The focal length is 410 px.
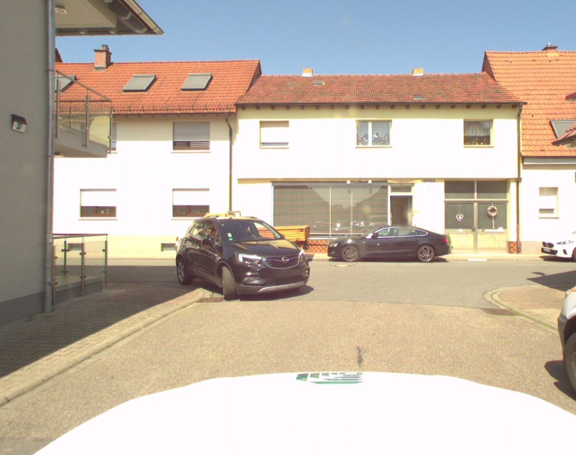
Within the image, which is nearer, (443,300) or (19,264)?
(19,264)

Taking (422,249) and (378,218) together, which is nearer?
(422,249)

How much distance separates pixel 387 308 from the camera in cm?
698

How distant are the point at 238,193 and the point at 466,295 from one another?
12.3m

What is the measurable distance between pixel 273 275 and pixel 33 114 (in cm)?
474

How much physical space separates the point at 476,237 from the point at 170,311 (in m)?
14.7

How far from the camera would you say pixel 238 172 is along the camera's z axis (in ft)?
60.9

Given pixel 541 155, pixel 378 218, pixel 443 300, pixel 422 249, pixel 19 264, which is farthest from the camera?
pixel 378 218

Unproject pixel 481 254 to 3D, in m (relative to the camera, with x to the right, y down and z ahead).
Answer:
(8.25, 1.13, 16.72)

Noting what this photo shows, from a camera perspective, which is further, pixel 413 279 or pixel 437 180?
pixel 437 180

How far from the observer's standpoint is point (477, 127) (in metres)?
17.4

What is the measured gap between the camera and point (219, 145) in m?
18.8

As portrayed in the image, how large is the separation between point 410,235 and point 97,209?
14133mm

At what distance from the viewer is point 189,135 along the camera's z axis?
19.1 m

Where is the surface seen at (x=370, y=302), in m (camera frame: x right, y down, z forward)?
(1.55, 1.36, 7.43)

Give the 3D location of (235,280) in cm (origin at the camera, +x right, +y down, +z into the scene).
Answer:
(-96, 101, 819)

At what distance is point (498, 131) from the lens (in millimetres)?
16984

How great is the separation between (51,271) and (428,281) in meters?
7.96

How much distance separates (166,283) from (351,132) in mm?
10745

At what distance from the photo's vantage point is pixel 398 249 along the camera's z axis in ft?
49.3

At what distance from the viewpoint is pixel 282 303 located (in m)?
7.68

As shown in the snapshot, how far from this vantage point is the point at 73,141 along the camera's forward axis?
8.00 m

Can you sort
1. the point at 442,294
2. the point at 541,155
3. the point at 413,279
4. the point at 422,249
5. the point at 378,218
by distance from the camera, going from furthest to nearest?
the point at 378,218
the point at 541,155
the point at 422,249
the point at 413,279
the point at 442,294
